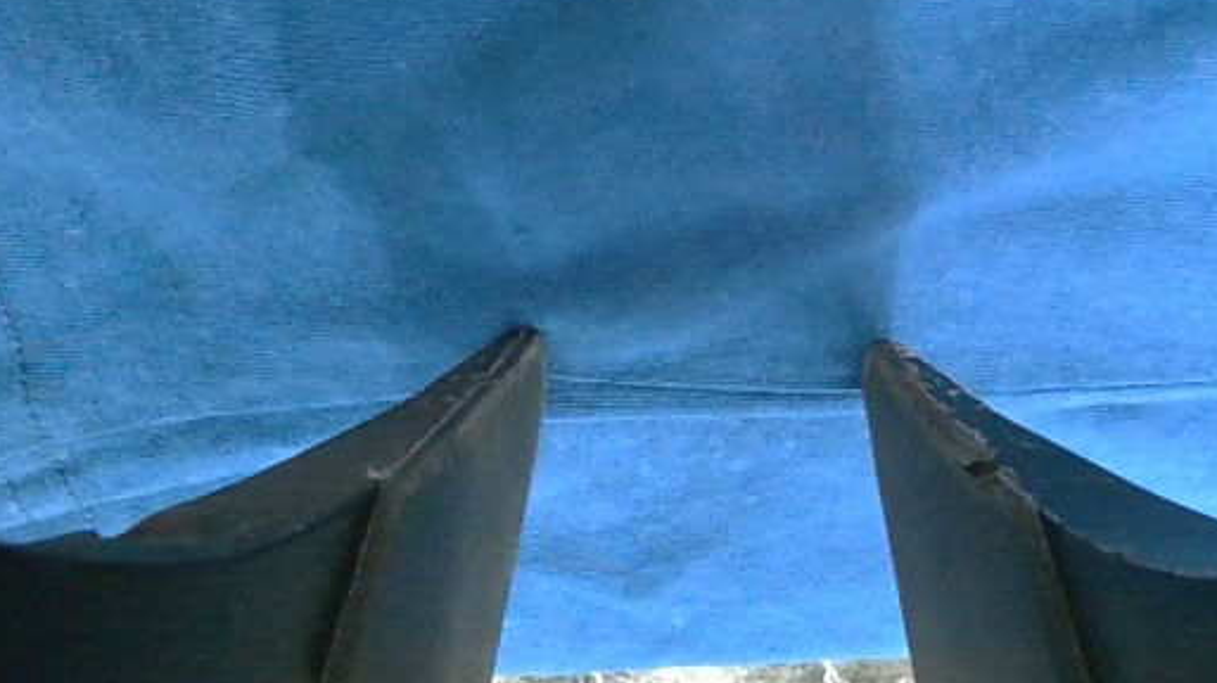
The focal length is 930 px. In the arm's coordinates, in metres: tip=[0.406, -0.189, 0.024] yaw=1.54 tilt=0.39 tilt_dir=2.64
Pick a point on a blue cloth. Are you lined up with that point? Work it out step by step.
Blue cloth: at (738, 29)
Spot straight below the gripper: (696, 342)
Error right in the picture ≈ 0.005 m
Error up in the picture ≈ 0.053 m
Picture right, in the arm's axes = (cos(yaw), sin(yaw)) = (cos(1.54), sin(1.54)) = (0.031, 1.000)
Picture up, in the arm's axes = (-sin(yaw), cos(yaw)) = (-1.000, 0.031)
Move = error right × picture right + error up × picture up = 0.005 × (0.031, 1.000) + 0.053 × (-1.000, 0.031) = (-0.053, 0.007) m
Target = tip + move = (0.406, -0.189) + (-0.053, 0.007) = (0.353, -0.182) m
Length of the move = √((-0.053)² + 0.007²) = 0.053 m
Lined up (within 0.02 m)? 0.053 ≥ 0.02, so no
